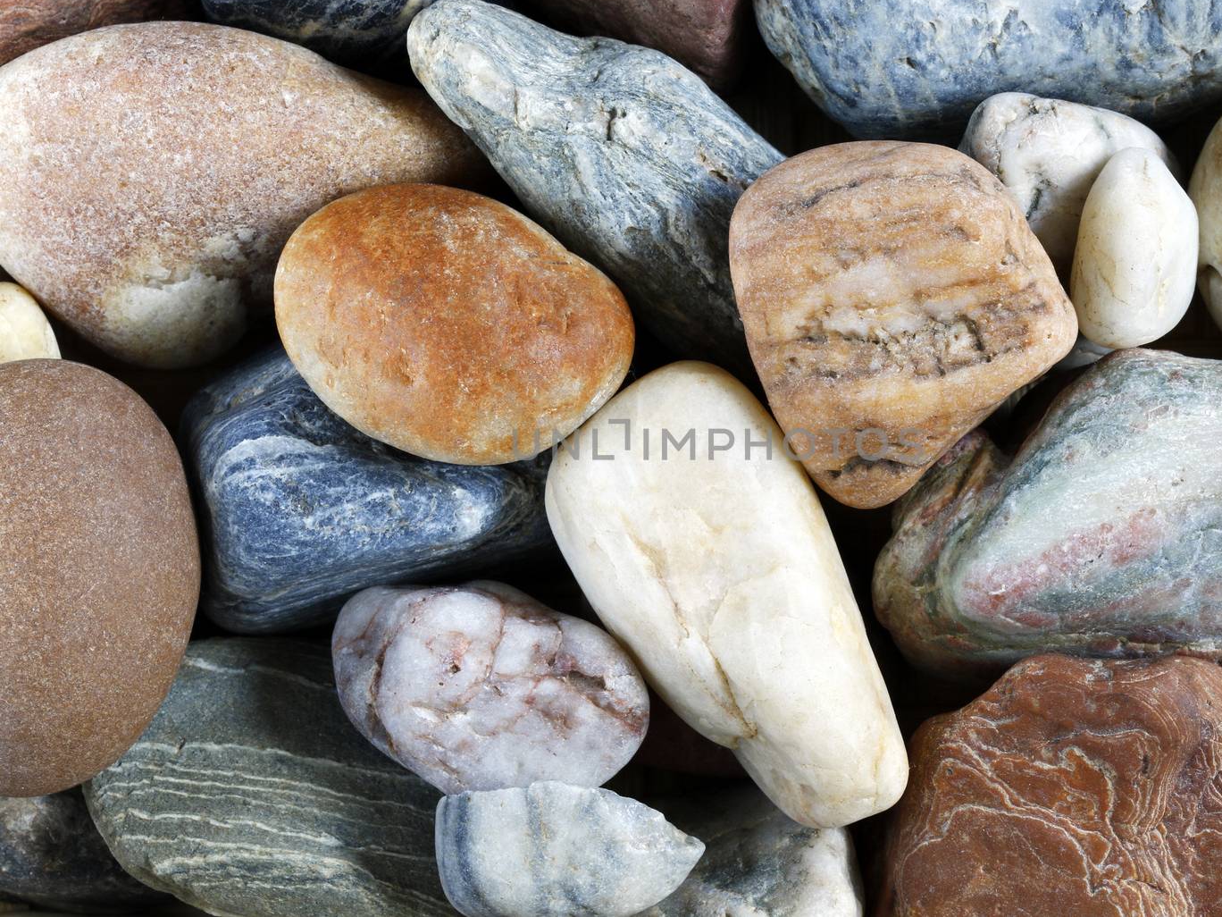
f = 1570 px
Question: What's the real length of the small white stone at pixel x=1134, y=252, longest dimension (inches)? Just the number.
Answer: 0.9

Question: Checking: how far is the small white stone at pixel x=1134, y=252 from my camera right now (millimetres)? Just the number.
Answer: 170

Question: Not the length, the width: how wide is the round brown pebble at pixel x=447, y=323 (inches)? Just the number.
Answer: 1.1

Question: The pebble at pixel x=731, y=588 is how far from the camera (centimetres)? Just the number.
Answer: 17.1

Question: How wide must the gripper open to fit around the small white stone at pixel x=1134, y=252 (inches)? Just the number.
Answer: 0.5

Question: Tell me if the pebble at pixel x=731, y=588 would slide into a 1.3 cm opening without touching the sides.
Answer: No

